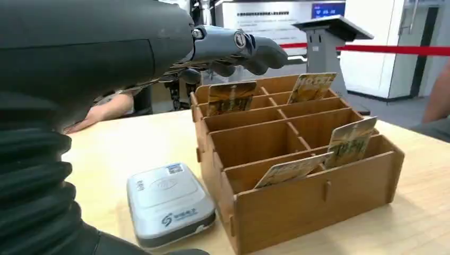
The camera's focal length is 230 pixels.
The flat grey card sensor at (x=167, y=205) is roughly 8 centimetres across.
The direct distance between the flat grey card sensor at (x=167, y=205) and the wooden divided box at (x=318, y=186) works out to 16 centimetres.
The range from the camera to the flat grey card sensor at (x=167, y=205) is 25 centimetres.
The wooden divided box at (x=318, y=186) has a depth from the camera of 22 centimetres.
